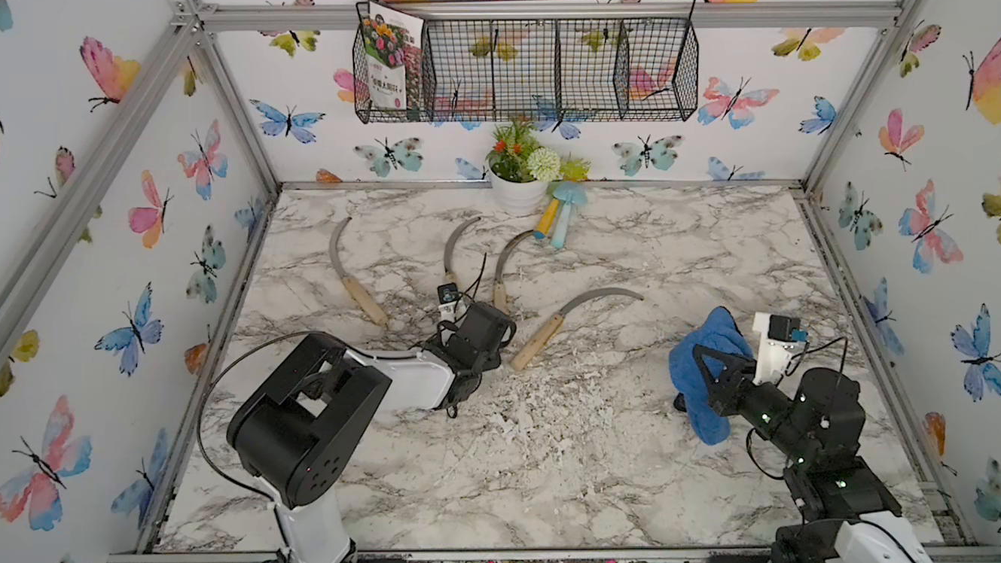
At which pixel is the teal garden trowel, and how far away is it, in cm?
(570, 192), 119.1 cm
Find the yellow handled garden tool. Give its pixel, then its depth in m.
(547, 217), 1.152 m
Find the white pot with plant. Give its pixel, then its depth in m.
(523, 171), 1.071 m
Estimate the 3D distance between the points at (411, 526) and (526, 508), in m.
0.166
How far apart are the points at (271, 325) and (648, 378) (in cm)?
66.6
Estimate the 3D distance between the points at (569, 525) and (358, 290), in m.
0.538
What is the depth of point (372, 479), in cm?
84.7
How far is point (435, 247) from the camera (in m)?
1.126
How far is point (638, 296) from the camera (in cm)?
105.7
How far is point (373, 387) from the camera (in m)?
0.502
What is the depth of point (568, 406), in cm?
91.8
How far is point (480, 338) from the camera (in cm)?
76.1
